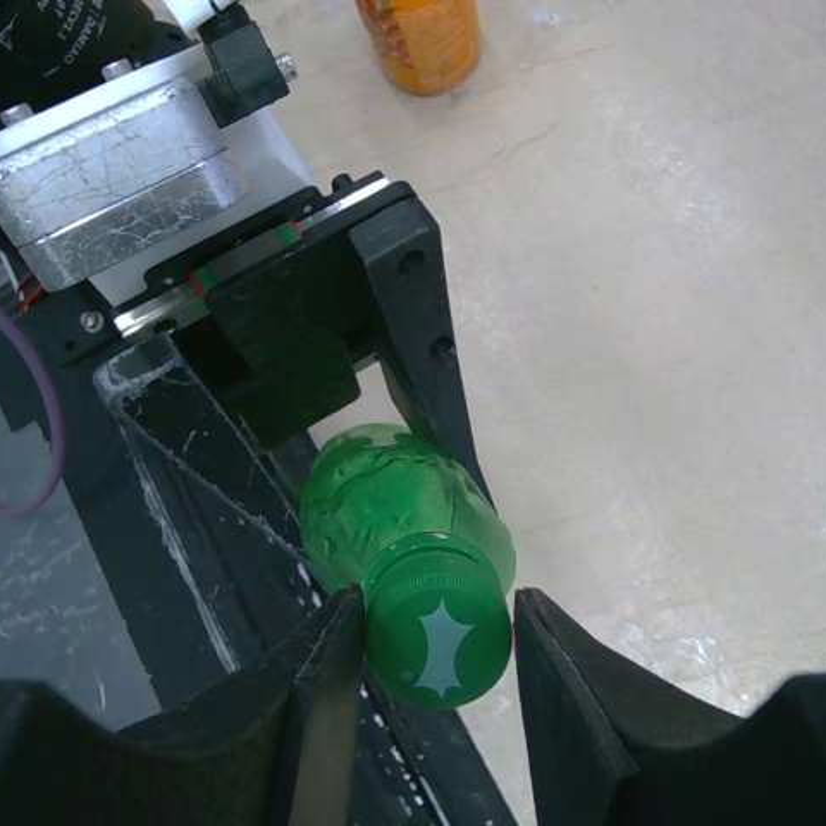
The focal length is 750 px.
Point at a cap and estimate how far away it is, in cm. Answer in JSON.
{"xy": [439, 627], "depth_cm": 14.3}
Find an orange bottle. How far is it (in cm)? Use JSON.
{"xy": [408, 52], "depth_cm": 41.1}
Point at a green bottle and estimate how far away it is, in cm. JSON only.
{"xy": [429, 537], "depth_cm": 15.5}
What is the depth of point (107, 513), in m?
0.448
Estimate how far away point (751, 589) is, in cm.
39.2
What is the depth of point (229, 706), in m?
0.080
